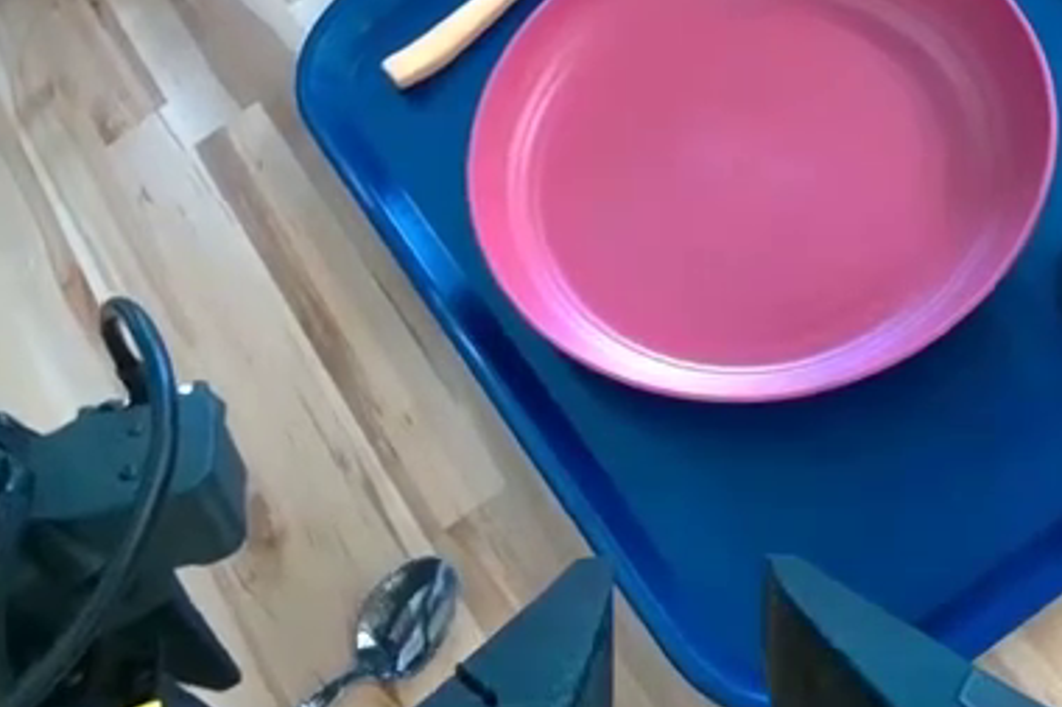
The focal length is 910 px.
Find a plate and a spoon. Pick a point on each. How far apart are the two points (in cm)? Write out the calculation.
Plate: pixel (764, 141), depth ≈ 42.1 cm
Spoon: pixel (409, 605), depth ≈ 39.2 cm
Gap in the image plane ≈ 26.4 cm
Depth gap = 42.1 - 39.2 = 2.9 cm
Straight-line distance = √(gap in the image plane² + depth gap²) = √(26.4² + 2.9²) = 26.6 cm
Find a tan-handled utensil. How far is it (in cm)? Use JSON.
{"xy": [415, 62], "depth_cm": 47.3}
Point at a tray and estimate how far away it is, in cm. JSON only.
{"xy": [957, 479], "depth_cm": 36.6}
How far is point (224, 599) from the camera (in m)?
0.417
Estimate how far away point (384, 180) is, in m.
0.464
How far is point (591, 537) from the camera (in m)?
0.370
